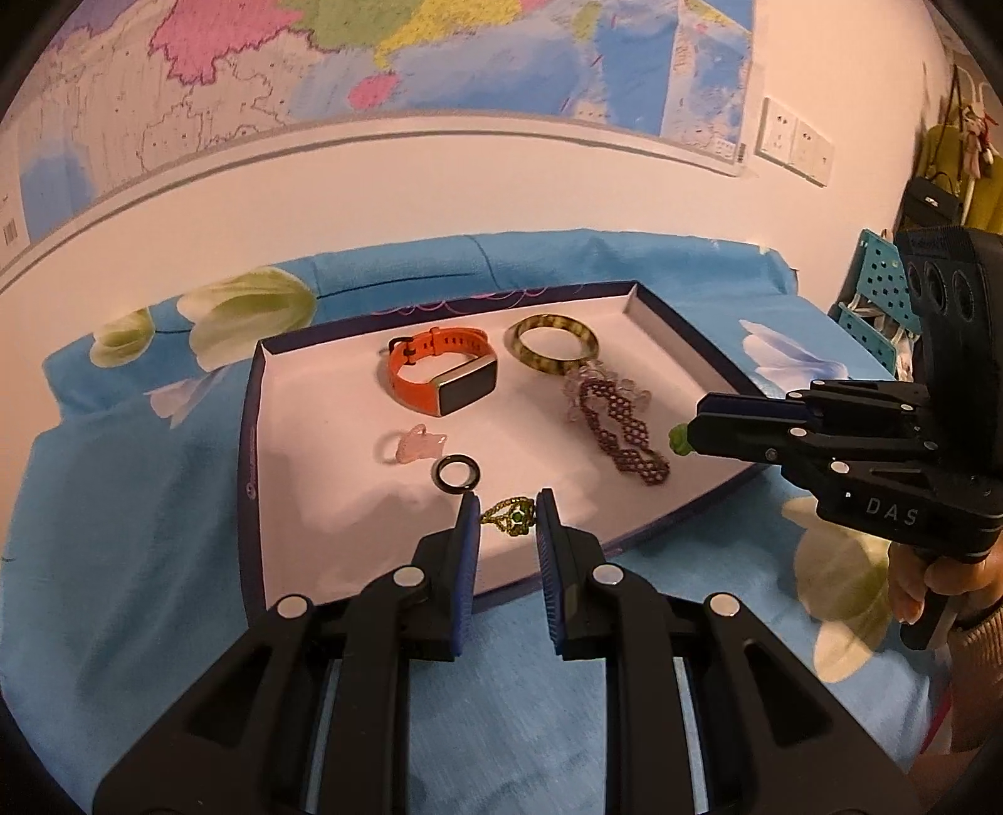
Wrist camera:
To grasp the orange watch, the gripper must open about 62 millimeters.
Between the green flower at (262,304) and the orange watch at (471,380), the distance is 194 millimeters.
